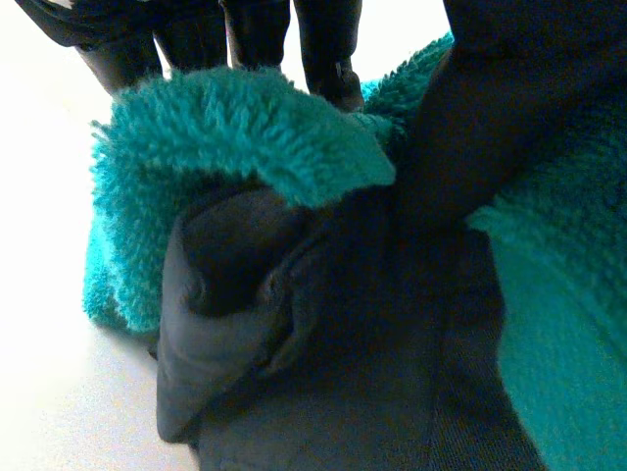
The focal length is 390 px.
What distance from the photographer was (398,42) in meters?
0.480

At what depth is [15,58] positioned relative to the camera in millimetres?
416

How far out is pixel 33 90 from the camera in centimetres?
39.4

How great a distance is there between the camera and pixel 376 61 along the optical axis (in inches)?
18.92

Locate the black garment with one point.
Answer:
[323, 335]

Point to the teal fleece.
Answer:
(246, 129)

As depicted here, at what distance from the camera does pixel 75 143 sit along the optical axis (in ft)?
1.243

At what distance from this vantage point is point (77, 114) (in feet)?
1.413

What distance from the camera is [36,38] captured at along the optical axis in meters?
0.419

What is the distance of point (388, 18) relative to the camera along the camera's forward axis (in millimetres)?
473
